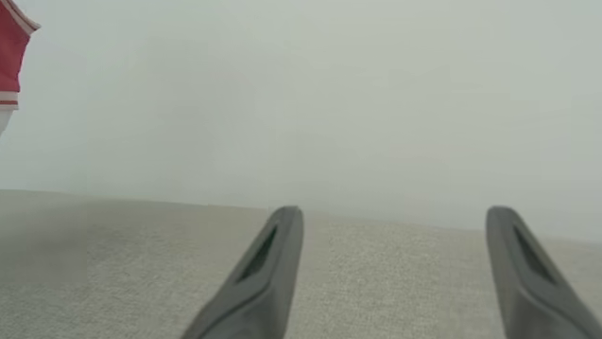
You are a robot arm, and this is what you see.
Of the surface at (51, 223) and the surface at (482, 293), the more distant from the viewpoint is the surface at (51, 223).
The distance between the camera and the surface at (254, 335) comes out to 8 cm.
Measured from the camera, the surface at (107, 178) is 79 cm away.
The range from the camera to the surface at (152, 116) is 72 cm.
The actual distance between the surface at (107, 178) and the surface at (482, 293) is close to 65 cm.
